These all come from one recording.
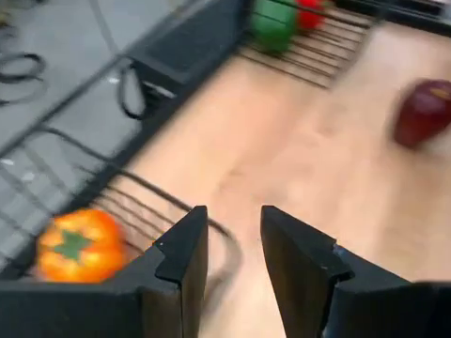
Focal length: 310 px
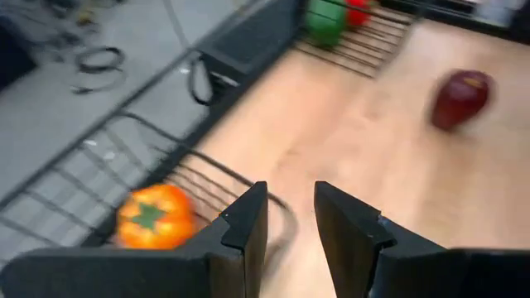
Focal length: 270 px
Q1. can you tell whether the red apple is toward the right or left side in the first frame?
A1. right

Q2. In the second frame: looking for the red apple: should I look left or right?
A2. right

